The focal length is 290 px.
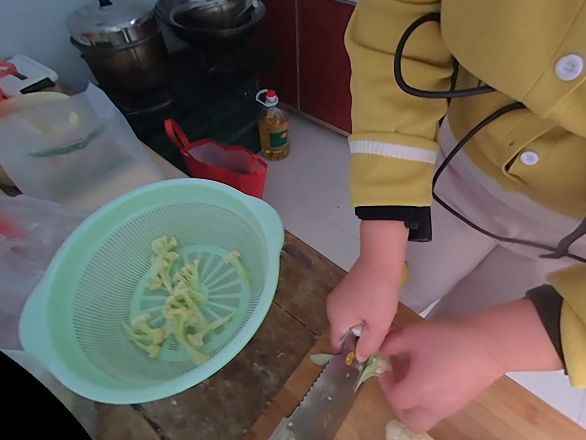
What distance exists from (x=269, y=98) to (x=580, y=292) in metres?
1.390

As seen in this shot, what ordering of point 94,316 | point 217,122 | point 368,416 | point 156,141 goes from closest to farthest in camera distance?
point 368,416
point 94,316
point 156,141
point 217,122

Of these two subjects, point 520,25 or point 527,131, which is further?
point 527,131

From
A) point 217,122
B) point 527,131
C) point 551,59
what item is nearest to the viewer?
point 551,59

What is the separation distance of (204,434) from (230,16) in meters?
1.332

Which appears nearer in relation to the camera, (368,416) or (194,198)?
(368,416)

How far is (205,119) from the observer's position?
125.8 cm

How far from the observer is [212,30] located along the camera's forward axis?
1.119 metres

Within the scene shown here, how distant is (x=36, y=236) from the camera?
0.506 metres

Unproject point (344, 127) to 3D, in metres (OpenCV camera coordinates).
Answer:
(0.293, -0.524, 1.653)

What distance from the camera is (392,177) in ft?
0.976

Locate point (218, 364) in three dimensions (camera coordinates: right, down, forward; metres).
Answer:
(-0.077, 0.150, 0.303)

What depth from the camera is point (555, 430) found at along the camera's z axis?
33.9cm

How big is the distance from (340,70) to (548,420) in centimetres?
152.4

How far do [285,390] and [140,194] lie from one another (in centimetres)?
34.2

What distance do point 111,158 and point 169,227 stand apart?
15.30 inches

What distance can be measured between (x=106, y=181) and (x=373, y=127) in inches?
30.42

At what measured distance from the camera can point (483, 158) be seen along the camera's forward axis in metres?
0.321

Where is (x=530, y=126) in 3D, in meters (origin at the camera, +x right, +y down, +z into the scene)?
(0.197, -0.078, 0.242)

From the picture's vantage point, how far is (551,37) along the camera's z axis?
15.2 centimetres

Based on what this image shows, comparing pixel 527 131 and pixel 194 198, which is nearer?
pixel 527 131

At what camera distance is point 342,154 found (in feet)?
5.688

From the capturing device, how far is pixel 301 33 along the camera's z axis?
1.366 meters
